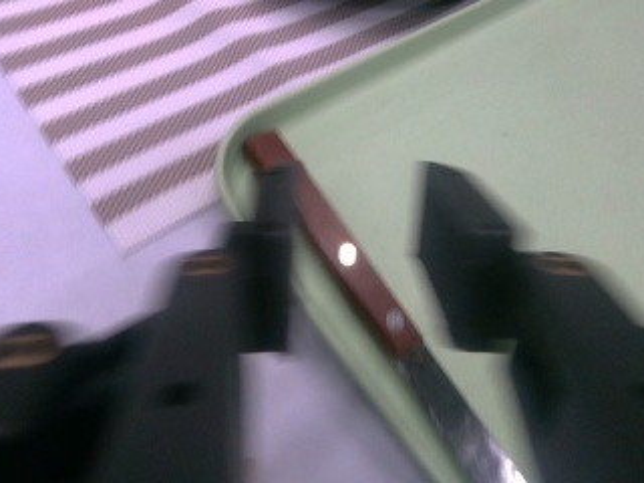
Is the point at (494,99) less than 10 centimetres away from where the picture was taken? True or false?
=> false
The point at (604,216) or the point at (369,461), which one's closer?
=> the point at (369,461)
If I'm looking through this camera, how far away is the point at (628,21)?
=> roughly 23.9 centimetres
what is distance between the point at (361,226) and the point at (604,216)
=> roughly 10.4 centimetres
Calculate the distance from the point at (628,21) to the point at (85,357).
=> roughly 30.5 centimetres
